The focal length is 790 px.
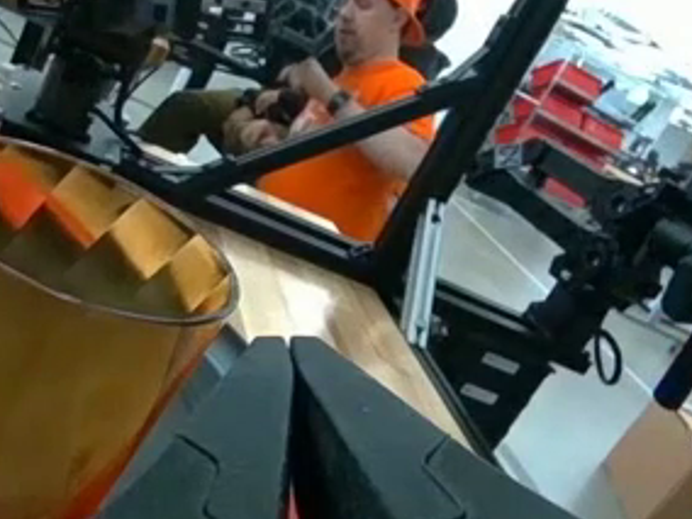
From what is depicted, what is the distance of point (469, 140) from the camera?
2.704ft

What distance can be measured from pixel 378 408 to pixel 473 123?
0.76m

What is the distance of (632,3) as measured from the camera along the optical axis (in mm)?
4588

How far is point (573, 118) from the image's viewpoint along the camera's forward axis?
4.65m

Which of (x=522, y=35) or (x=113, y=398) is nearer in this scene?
(x=113, y=398)

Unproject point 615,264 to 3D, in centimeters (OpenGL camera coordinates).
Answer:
(29.5, -0.5, -93.7)

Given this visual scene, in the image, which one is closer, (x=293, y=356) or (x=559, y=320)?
(x=293, y=356)

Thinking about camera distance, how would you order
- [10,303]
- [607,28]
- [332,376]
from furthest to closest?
[607,28] > [10,303] > [332,376]

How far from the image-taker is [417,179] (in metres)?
0.84

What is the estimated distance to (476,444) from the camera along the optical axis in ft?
2.18

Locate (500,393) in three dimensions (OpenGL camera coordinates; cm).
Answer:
(17.6, -15.7, -96.8)

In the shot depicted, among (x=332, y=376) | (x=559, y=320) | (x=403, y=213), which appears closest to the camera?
(x=332, y=376)

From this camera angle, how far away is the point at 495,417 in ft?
3.21

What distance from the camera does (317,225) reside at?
88.7cm

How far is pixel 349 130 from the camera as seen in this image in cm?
78.1

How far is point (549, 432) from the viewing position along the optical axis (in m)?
3.20

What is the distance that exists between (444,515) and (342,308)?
709 millimetres

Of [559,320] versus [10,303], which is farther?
[559,320]

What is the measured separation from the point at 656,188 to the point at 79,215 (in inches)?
30.32

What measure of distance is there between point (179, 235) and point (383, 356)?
19.76 inches

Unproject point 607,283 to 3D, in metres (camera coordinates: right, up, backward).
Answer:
(0.288, -0.027, -0.942)

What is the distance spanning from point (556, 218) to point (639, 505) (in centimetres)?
228.0

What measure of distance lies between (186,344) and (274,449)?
4.88 inches
